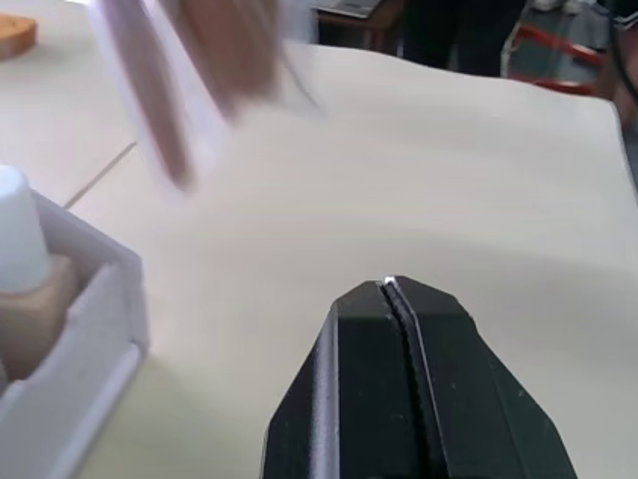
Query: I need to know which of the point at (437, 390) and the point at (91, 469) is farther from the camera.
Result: The point at (91, 469)
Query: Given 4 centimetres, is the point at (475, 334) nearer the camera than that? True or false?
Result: False
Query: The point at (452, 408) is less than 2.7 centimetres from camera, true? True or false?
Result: False
